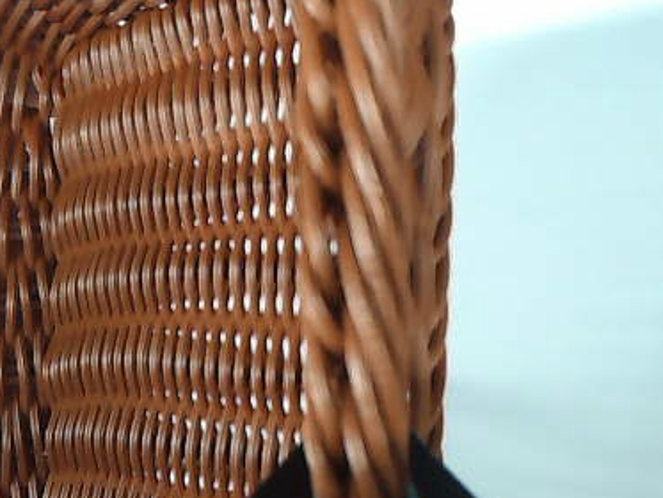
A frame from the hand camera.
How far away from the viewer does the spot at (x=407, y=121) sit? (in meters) approx. 0.112 m
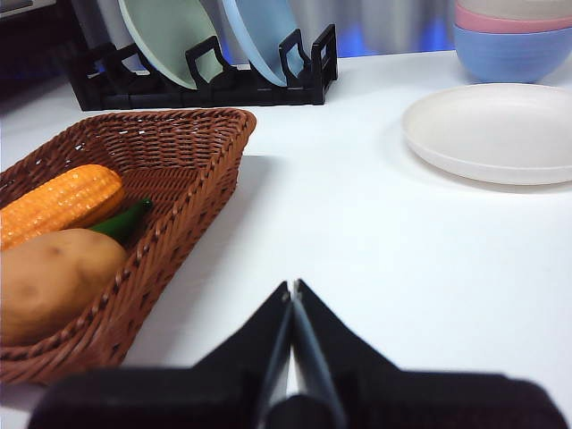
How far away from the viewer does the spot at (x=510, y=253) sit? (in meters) approx. 0.279 m
